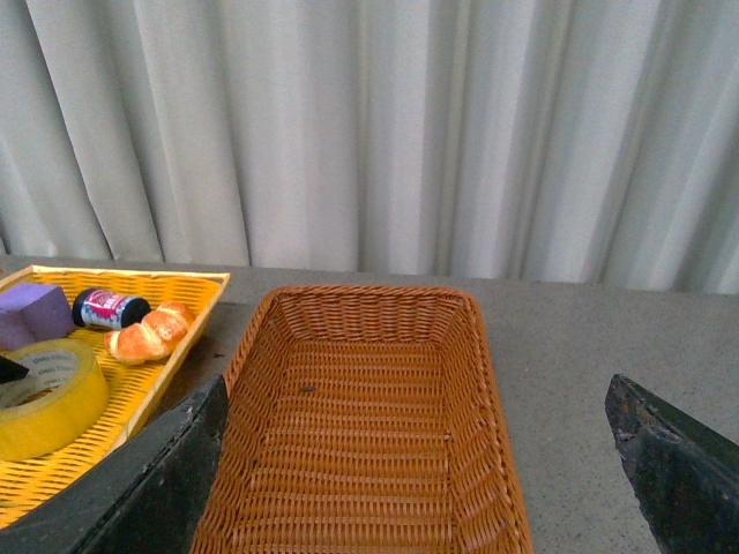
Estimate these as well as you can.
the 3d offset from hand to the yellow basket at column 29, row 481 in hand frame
Estimate: 29.9 centimeters to the left, 27.2 centimeters down and 17.4 centimeters forward.
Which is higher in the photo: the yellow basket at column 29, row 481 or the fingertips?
In the photo, the fingertips appear higher than the yellow basket at column 29, row 481.
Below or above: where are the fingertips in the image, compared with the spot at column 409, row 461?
In the image, the fingertips are above the spot at column 409, row 461.
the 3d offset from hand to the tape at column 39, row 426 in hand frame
Estimate: 29.7 centimeters to the left, 23.8 centimeters down and 20.5 centimeters forward.
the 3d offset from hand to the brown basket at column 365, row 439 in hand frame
Estimate: 1.3 centimeters to the left, 26.6 centimeters down and 21.7 centimeters forward.
